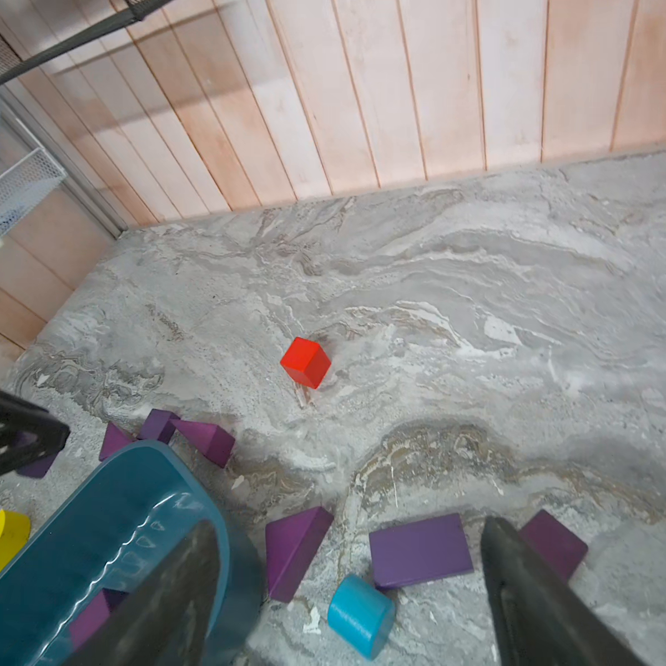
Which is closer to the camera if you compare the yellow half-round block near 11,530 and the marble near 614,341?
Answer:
the marble
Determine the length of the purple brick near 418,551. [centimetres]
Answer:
6.0 centimetres
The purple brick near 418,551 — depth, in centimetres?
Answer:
23.2 centimetres
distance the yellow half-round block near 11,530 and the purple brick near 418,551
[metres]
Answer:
0.388 metres
